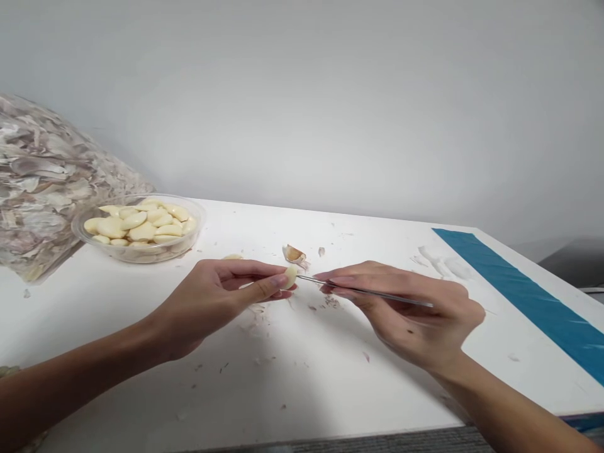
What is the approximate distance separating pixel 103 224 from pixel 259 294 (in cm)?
19.4

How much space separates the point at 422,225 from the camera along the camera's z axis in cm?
55.0

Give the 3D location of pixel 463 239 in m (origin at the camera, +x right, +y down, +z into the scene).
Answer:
(0.369, 0.039, 0.543)

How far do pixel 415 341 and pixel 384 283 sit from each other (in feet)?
0.179

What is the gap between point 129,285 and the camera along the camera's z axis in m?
0.189

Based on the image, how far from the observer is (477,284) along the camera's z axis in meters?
0.394

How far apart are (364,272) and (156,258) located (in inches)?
9.05

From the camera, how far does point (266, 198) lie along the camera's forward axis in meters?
0.593

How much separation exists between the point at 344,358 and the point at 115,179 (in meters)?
0.392

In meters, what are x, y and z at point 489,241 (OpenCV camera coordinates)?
(0.448, 0.049, 0.578)

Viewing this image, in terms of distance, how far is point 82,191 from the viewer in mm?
184

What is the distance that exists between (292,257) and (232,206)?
0.196 metres

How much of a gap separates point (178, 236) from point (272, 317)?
0.158m

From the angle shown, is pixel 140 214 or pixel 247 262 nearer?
pixel 247 262

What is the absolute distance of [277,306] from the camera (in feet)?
0.754

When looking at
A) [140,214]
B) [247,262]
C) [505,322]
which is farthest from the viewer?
[505,322]

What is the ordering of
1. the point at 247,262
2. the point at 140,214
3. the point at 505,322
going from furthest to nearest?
the point at 505,322 → the point at 140,214 → the point at 247,262

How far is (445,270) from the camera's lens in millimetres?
395

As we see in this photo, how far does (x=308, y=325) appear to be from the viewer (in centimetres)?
22.5

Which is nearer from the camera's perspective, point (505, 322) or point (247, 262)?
point (247, 262)

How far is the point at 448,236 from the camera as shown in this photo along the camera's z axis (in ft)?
1.753

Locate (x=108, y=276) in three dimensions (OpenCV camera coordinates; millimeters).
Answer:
(-217, 75, 188)
